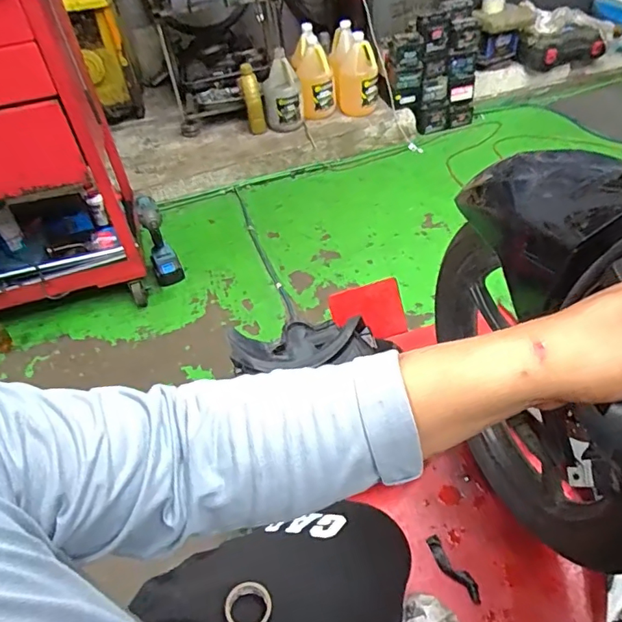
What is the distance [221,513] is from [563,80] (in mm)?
2650

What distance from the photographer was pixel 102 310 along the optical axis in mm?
1492

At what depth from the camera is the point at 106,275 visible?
140.4 centimetres

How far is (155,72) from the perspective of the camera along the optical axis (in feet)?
8.133

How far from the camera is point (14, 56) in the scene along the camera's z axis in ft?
3.430

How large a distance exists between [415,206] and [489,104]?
939 millimetres

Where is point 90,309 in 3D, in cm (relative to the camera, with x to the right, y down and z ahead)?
(-64.6, -0.5, 149.1)

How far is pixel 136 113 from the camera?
7.631 feet

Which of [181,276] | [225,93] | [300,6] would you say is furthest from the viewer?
[300,6]

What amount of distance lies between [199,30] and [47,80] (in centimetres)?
165.2

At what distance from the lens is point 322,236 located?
165.3cm

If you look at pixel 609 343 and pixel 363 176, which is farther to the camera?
pixel 363 176

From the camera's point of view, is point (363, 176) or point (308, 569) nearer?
point (308, 569)

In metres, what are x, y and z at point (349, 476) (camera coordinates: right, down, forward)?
(0.024, 0.104, 0.322)

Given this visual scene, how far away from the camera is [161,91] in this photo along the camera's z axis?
2.657 meters

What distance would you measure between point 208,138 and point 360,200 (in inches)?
31.17

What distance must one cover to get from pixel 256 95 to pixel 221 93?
0.658 ft

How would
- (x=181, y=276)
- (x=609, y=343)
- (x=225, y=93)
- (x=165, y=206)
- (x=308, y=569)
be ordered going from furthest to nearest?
(x=225, y=93)
(x=165, y=206)
(x=181, y=276)
(x=308, y=569)
(x=609, y=343)

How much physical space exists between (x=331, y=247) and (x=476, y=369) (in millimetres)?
1344

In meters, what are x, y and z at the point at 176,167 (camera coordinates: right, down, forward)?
(-0.524, -0.560, 1.989)

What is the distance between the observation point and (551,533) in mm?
676

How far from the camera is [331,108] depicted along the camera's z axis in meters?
2.105

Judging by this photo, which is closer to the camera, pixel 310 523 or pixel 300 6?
pixel 310 523
